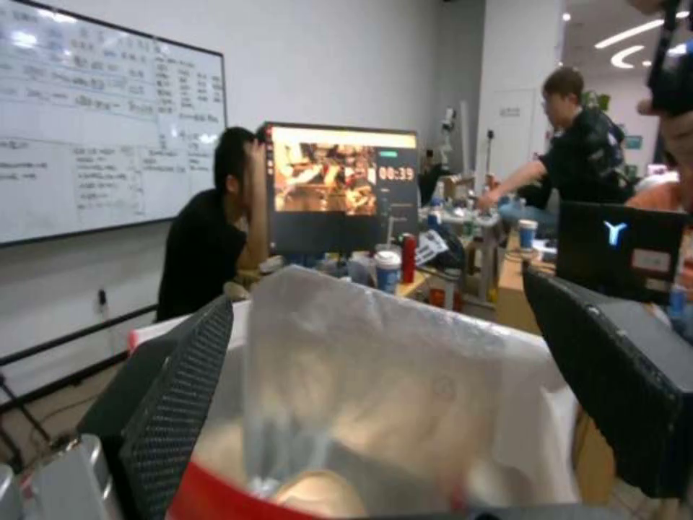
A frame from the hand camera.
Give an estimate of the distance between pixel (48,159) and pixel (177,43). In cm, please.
101.8
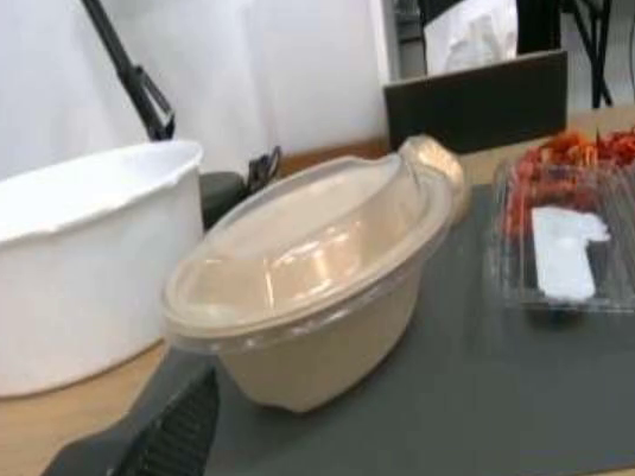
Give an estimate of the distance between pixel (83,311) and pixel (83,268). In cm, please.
2.5
